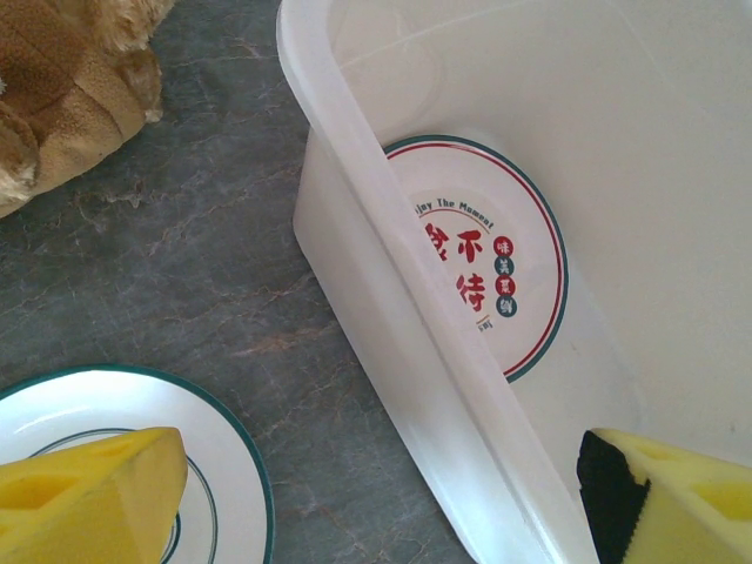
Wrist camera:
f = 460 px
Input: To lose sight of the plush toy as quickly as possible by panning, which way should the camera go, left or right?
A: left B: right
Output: B
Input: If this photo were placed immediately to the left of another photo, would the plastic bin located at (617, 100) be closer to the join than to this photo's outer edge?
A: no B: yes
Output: B
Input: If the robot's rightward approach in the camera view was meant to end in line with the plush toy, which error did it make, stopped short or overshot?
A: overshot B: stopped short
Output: A
